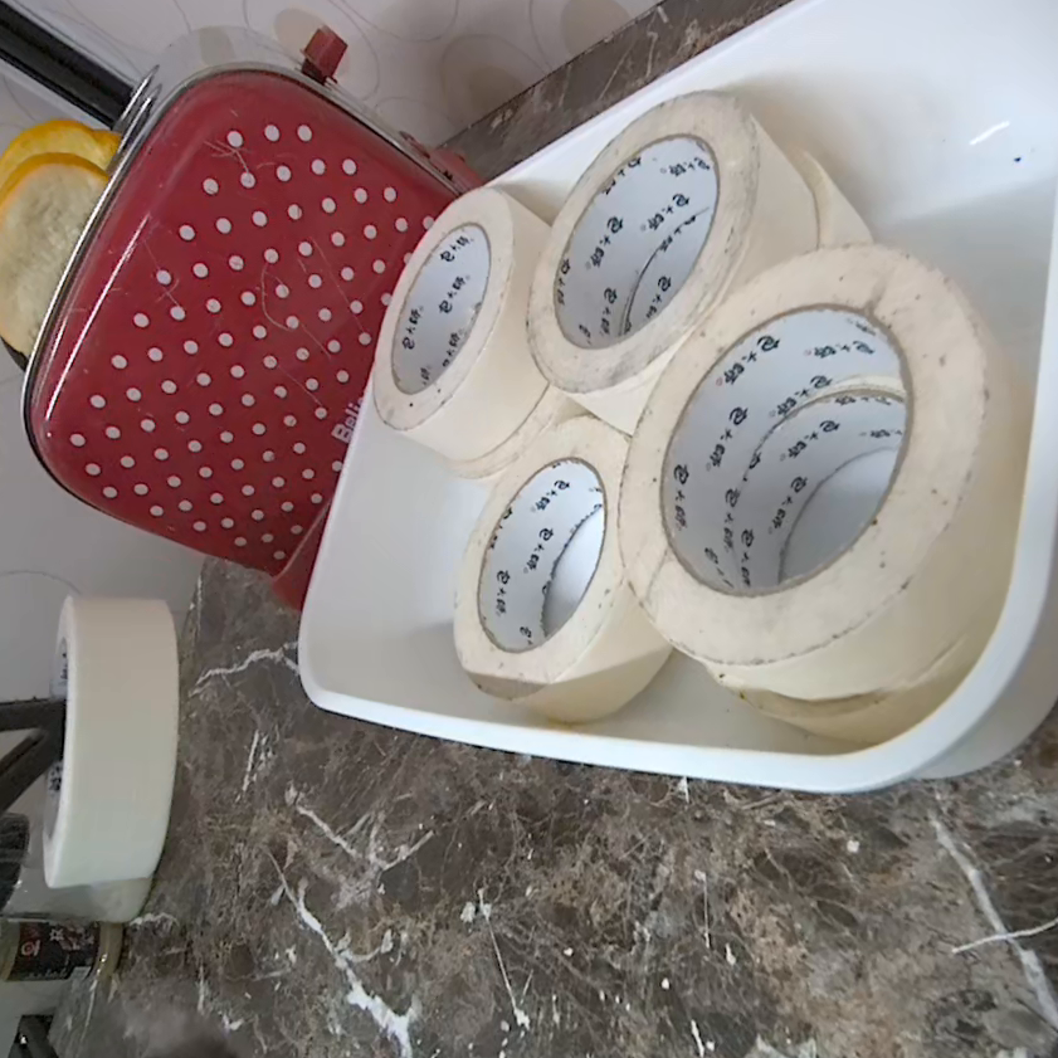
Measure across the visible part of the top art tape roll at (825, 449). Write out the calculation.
Actual size ≈ 11.7 cm
Edge pixels: (792, 698), (856, 245)
Size in the image = √((856 − 792)² + (698 − 245)²) = 457 px
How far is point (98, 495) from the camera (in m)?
0.461
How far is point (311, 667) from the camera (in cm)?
39.1
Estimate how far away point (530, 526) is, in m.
0.382
